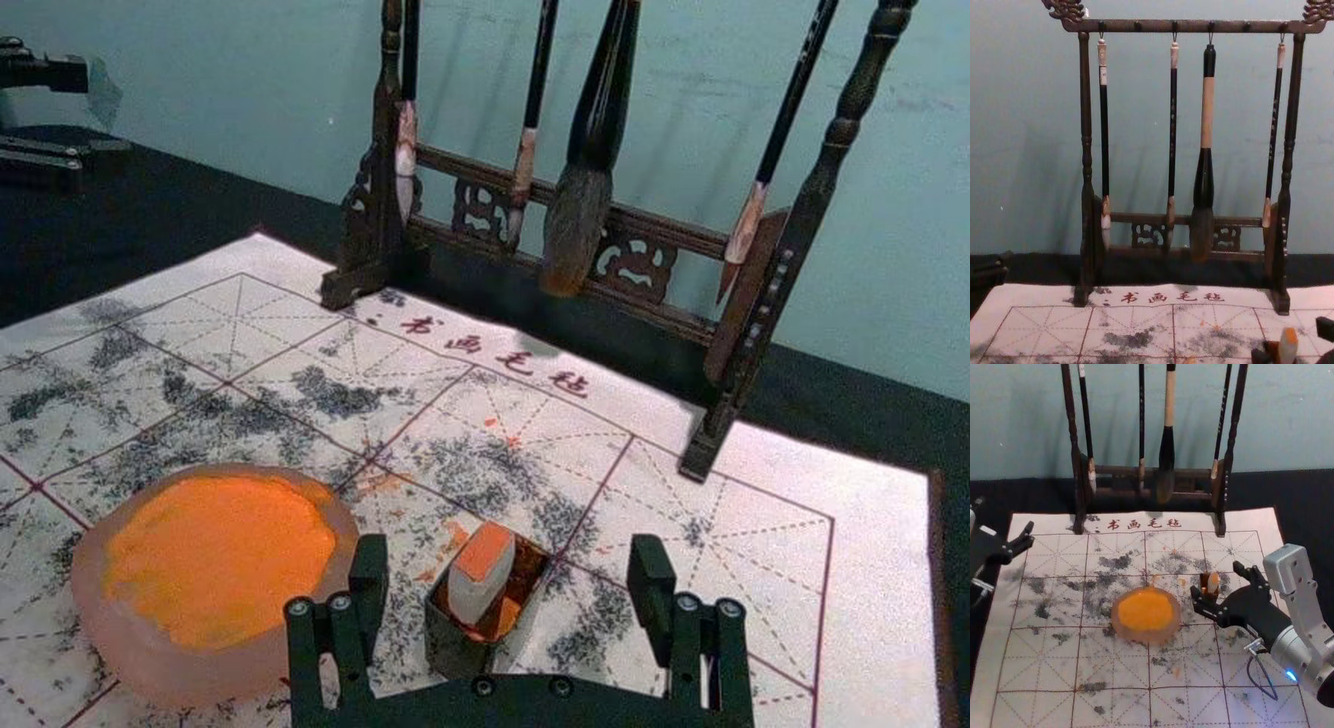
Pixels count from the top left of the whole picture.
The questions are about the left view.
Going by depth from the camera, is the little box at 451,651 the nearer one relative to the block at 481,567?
No
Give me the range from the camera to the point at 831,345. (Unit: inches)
Estimated at 16.1 inches.
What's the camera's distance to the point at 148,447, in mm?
About 277 millimetres.
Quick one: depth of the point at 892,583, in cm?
I'd say 25.3 centimetres.
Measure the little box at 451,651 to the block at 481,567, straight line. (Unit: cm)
Approximately 5.2 centimetres.
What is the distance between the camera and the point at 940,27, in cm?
About 32.0 centimetres from the camera.
